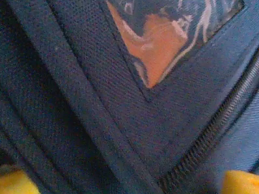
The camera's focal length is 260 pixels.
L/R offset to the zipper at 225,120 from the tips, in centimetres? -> For the zipper at 225,120: 4.6 centimetres to the right.
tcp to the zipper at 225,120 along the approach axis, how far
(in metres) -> Approximately 0.035 metres.
